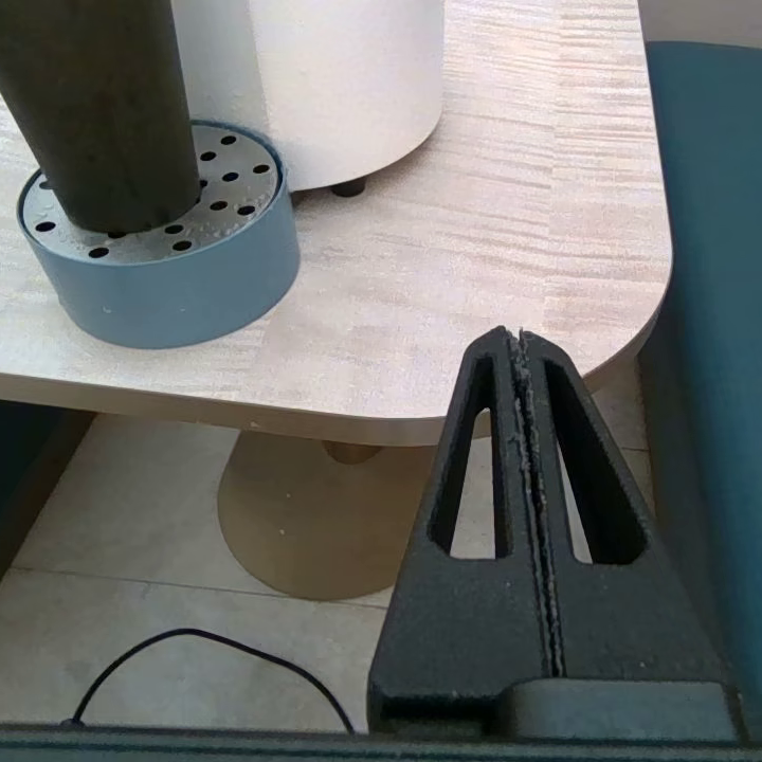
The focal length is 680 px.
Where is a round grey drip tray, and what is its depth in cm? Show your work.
Location: (163, 287)
Edge pixels: (50, 278), (290, 203)
Span in pixels = sqrt((290 - 50)^2 + (278 - 203)^2) = 251 px
True span ≈ 11.1 cm
Distance from the camera = focal length * true span / span in pixels = 680 * 11.1 / 251 = 30.1 cm
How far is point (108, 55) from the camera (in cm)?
24.8
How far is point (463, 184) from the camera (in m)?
0.417
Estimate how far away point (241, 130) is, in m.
0.353
